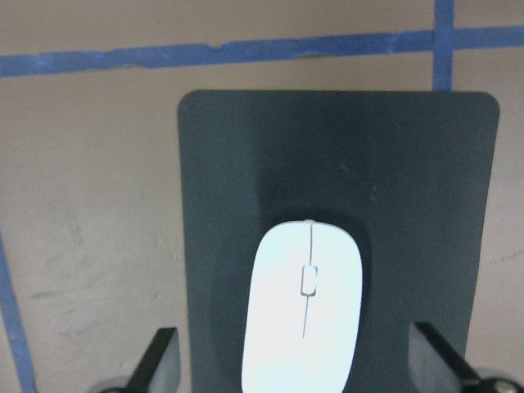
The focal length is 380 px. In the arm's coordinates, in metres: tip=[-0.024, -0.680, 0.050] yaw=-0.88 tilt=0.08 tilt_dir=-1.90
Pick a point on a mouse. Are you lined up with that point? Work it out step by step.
Mouse: pixel (304, 303)
Where the gripper would land: (286, 306)
Gap right in the image: about 0.009 m
Gap up in the image: about 0.002 m
Image right, in the arm's axes = (cos(yaw), sin(yaw)) = (cos(-0.88), sin(-0.88)) = (0.637, -0.771)
Image up, in the arm's axes = (-sin(yaw), cos(yaw)) = (0.771, 0.637)
Move = gap right * image right + gap up * image up = 0.009 * (0.637, -0.771) + 0.002 * (0.771, 0.637) = (0.007, -0.006) m
Target = tip + move = (-0.024, -0.680) + (0.007, -0.006) = (-0.017, -0.686) m
Length of the move = sqrt(0.007^2 + (-0.006)^2) = 0.009 m
Lined up (within 0.02 m)? 0.009 < 0.02, so yes
